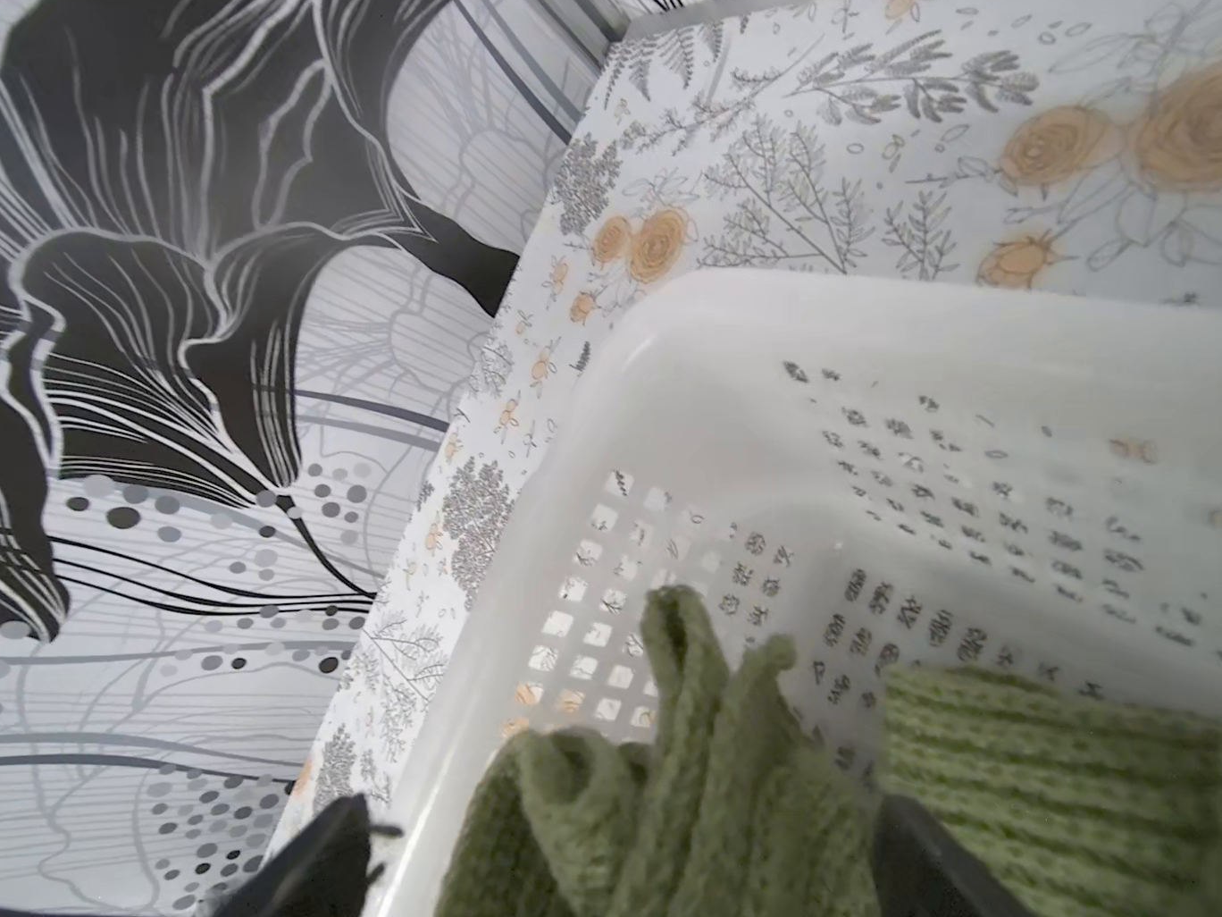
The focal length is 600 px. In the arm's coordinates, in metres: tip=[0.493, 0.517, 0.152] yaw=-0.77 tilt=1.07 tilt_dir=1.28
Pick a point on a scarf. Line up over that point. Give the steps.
Scarf: pixel (701, 836)
Where the gripper would land: (894, 810)
Gap right in the image ≈ -0.012 m
Gap up in the image ≈ -0.003 m
Image right, in the arm's axes = (cos(yaw), sin(yaw)) = (cos(-0.77), sin(-0.77)) = (0.718, -0.696)
Image up, in the arm's axes = (-sin(yaw), cos(yaw)) = (0.696, 0.718)
Move = gap right · image right + gap up · image up = -0.012 · (0.718, -0.696) + (-0.003) · (0.696, 0.718) = (-0.011, 0.006) m
New position = tip + move = (0.493, 0.517) + (-0.011, 0.006) = (0.482, 0.523) m
Length of the move = √((-0.011)² + 0.006²) = 0.013 m
Lined up already (within 0.02 m)? 0.013 < 0.02, so yes
